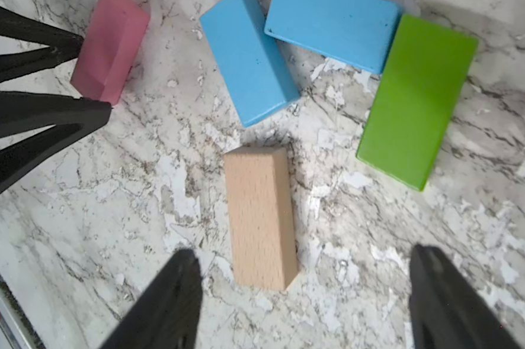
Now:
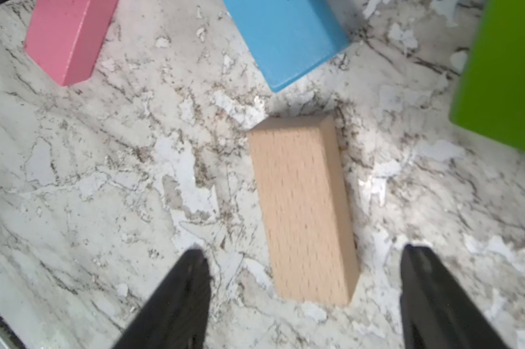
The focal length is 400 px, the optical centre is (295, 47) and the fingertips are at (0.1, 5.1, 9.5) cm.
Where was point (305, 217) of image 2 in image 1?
[258, 220]
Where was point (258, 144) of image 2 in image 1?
[230, 164]
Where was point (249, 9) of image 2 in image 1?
[231, 67]
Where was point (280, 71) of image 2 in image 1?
[249, 113]
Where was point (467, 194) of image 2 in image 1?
[373, 214]
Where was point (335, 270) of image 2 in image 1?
[276, 264]
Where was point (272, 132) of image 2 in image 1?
[240, 156]
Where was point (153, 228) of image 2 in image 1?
[150, 227]
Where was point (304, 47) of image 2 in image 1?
[265, 97]
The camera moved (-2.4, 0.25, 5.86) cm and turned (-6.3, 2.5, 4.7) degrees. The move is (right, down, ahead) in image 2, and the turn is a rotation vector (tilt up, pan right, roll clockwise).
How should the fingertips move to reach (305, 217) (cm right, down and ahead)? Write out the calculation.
In image 1: (258, 220)
Lens distortion: small
Without the rotation = (258, 220) rotated by (6.3, -2.5, -4.7) degrees = (254, 174)
Parallax in x = 254 - 305 = -51 px
Pixels from centre = 254 - 295 = -41 px
Depth = (focal length × move right - pixels from centre × move ahead) / parallax = (400 × (-2.4) - (-41) × 5.86) / (-51) = (-960 - (-240.26)) / (-51) = -719.74 / (-51) = 14.1 cm
Right of the camera ≈ 0.3 cm
Down from the camera ≈ 5.6 cm
From the fingertips = (right, down, depth) - fingertips = (0.3, 5.6, 14.1) - (0.1, 5.1, 9.5) = (0.2, 0.5, 4.6) cm
Between the fingers? no
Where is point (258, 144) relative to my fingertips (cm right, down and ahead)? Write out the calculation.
In image 1: (230, 164)
Lens distortion: small
Without the rotation = (230, 164) rotated by (6.3, -2.5, -4.7) degrees = (222, 124)
Parallax in x = 222 - 258 = -36 px
Pixels from centre = 222 - 295 = -73 px
Depth = (focal length × move right - pixels from centre × move ahead) / parallax = (400 × (-2.4) - (-73) × 5.86) / (-36) = (-960 - (-427.78)) / (-36) = -532.22 / (-36) = 14.8 cm
Right of the camera ≈ -1.4 cm
Down from the camera ≈ 3.3 cm
From the fingertips = (right, down, depth) - fingertips = (-1.4, 3.3, 14.8) - (0.1, 5.1, 9.5) = (-1.5, -1.8, 5.3) cm
Between the fingers? no
